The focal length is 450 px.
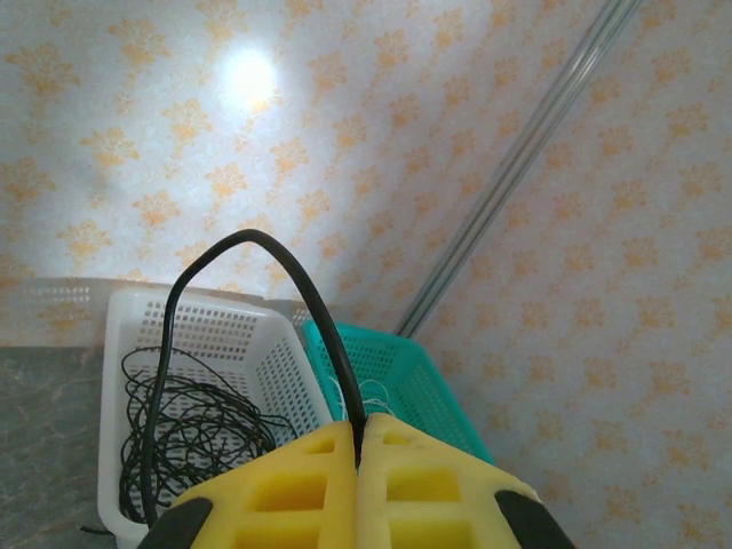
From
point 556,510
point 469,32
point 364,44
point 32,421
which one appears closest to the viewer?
point 32,421

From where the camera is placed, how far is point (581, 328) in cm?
72.5

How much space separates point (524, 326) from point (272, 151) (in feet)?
1.713

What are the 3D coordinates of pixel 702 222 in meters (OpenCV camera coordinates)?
(0.477, -0.074, 0.620)

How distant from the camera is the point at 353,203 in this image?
0.731m

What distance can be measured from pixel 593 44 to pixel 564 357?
1.705 ft

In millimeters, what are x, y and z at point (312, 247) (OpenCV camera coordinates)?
(-79, -46, 748)

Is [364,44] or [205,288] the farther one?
[205,288]

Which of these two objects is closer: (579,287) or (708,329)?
(708,329)

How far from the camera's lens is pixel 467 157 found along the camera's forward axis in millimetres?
787

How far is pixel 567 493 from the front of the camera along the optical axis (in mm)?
708

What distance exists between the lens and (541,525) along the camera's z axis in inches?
2.16

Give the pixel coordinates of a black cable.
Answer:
(248, 235)

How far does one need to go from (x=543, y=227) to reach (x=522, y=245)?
0.050 m

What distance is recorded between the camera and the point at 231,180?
60.6cm

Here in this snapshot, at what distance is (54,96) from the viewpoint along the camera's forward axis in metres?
0.457

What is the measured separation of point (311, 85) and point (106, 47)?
0.233 meters

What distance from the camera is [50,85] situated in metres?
0.451
